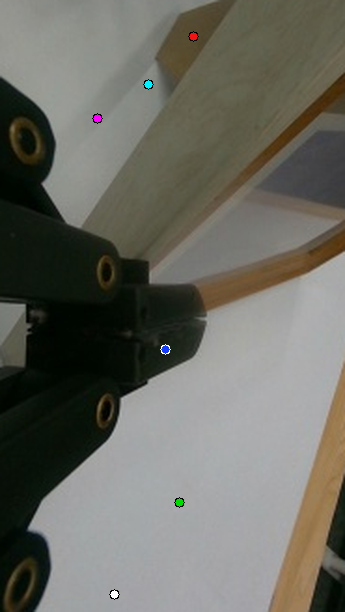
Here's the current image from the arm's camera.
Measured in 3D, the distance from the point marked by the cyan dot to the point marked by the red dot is 43 mm.
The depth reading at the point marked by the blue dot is 92 mm.
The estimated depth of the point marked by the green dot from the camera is 255 mm.
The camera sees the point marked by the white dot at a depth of 225 mm.
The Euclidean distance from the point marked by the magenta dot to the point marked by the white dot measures 257 mm.
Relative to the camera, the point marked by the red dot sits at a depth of 245 mm.
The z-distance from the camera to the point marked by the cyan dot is 246 mm.
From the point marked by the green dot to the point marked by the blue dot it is 196 mm.
